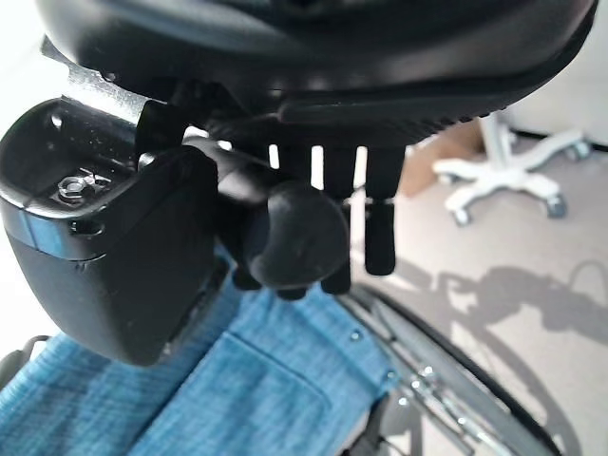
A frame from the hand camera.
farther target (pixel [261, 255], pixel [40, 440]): pixel [40, 440]
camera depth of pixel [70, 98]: 2.3 in
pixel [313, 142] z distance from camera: 2.9 in
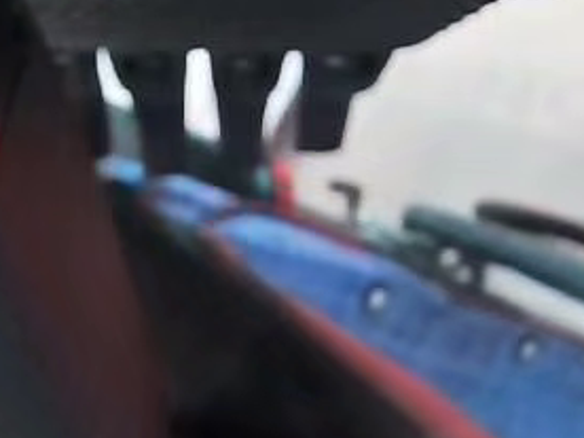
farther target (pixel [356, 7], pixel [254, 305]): pixel [254, 305]
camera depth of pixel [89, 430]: 2.6 in
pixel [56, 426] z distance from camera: 2.5 in
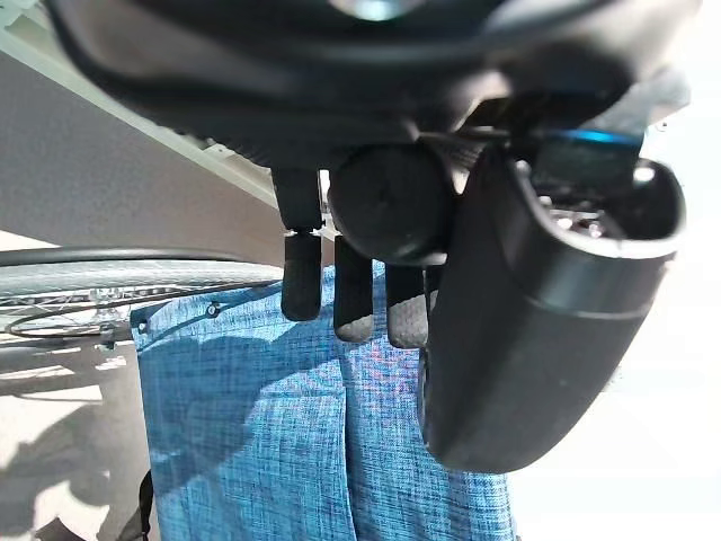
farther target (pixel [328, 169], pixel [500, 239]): pixel [328, 169]
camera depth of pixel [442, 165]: 2.7 in
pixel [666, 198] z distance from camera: 2.1 in
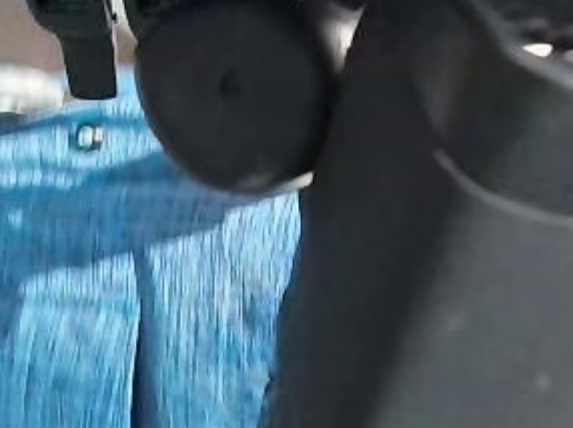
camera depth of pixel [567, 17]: 2.5 in
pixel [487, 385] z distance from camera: 2.6 in
